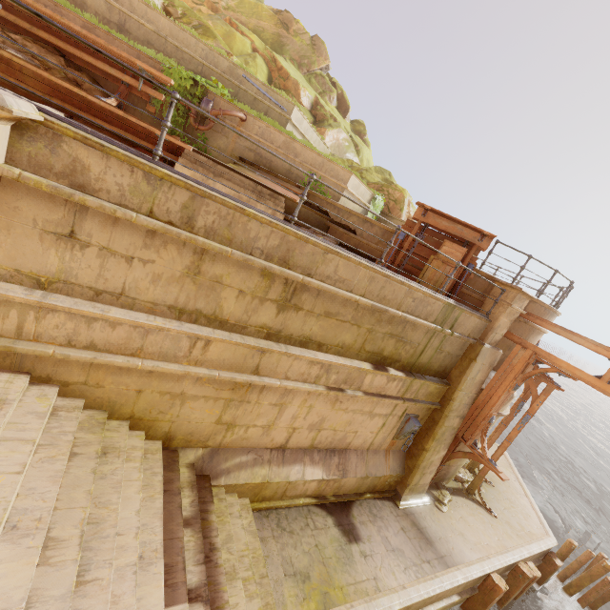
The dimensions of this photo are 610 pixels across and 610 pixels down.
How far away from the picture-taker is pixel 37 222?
3.75 metres

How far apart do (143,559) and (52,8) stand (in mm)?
13657

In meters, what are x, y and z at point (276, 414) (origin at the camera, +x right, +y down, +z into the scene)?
(-0.60, 2.34, 6.53)

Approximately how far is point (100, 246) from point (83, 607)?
157 inches

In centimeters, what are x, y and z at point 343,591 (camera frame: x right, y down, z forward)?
(78, 576, 613)

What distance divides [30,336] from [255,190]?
636 cm

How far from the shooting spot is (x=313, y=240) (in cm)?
527

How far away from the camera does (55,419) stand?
4219 mm

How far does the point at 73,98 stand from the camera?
7414 mm

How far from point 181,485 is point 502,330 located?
879cm

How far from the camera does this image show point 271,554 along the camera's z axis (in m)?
6.15

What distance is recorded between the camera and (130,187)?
3.96m

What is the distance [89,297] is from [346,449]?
689cm

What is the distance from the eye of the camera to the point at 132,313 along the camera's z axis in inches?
180

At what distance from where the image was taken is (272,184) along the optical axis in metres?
9.90

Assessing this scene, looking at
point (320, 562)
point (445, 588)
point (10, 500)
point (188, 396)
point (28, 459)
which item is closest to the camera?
point (10, 500)

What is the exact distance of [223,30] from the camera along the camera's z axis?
16922 millimetres

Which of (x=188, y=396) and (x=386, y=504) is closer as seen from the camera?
(x=188, y=396)

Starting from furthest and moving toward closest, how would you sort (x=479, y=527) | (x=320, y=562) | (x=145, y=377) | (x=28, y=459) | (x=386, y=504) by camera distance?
(x=479, y=527)
(x=386, y=504)
(x=320, y=562)
(x=145, y=377)
(x=28, y=459)

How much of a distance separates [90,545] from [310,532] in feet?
16.3

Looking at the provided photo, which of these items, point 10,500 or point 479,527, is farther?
point 479,527

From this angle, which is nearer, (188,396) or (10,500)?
(10,500)

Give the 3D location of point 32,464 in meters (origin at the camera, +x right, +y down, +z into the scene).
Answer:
(-3.21, 1.89, 3.60)
